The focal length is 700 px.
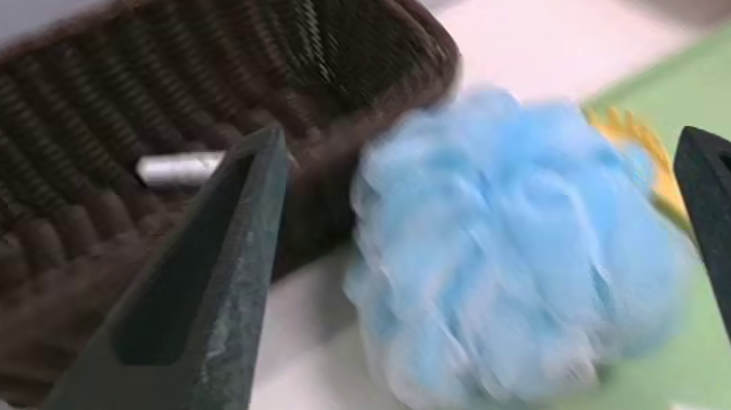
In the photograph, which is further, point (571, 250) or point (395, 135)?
point (395, 135)

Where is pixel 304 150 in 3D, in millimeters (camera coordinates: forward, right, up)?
(294, -25, 23)

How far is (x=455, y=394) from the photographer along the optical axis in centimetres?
24.8

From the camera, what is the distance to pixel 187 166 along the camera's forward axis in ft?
1.381

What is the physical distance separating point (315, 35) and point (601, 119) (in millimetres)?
186

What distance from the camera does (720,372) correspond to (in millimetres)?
282

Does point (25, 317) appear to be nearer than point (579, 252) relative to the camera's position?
No

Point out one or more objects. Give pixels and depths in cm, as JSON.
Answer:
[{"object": "pouf", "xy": [506, 256], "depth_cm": 23.6}]

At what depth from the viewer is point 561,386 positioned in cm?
24.4

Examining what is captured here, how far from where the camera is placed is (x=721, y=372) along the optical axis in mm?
282

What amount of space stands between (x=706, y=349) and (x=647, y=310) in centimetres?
7.6

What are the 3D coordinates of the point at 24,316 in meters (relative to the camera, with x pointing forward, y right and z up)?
(0.274, -0.127, -0.041)

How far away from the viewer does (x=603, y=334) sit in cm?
23.6

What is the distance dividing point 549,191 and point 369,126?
8.8 cm

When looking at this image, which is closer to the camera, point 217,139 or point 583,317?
point 583,317

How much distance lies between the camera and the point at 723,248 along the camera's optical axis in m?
0.103

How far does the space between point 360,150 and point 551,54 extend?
0.203m

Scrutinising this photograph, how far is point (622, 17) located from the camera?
0.446 meters
